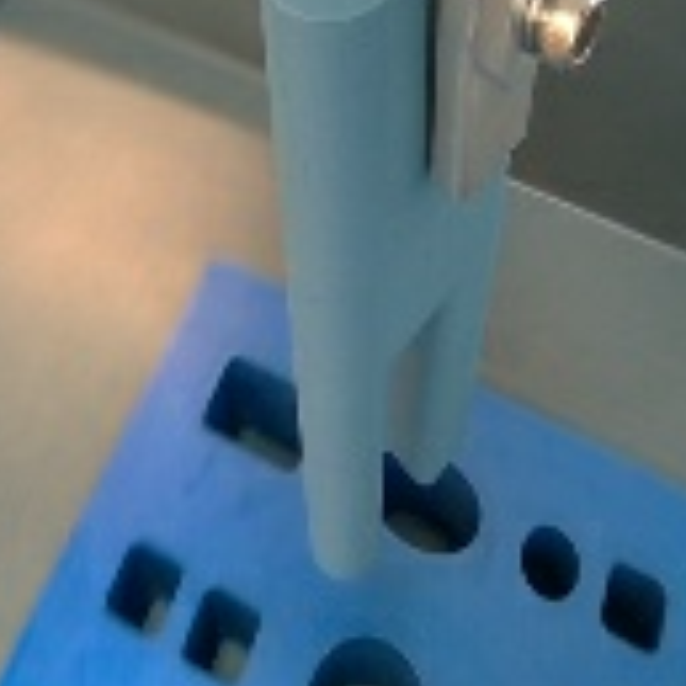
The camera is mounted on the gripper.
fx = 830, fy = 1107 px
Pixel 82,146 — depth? 18.2 inches.
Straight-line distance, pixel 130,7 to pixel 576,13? 17.2 inches.
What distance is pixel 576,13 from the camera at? 4.4 inches.
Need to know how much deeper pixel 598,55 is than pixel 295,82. 11.1 inches.
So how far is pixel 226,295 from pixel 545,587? 6.5 inches.
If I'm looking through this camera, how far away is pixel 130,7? 19.7 inches.
